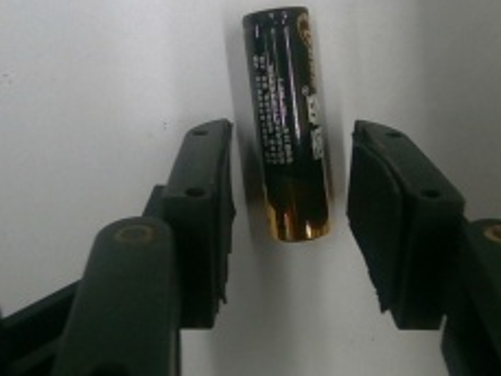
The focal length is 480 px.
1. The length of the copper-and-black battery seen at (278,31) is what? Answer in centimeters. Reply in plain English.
The estimate for the length of the copper-and-black battery seen at (278,31) is 5 centimeters.
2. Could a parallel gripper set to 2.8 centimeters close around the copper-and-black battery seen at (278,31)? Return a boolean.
True
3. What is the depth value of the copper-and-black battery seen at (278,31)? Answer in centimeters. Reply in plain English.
Looking through the camera, the copper-and-black battery seen at (278,31) is about 10 centimeters away.
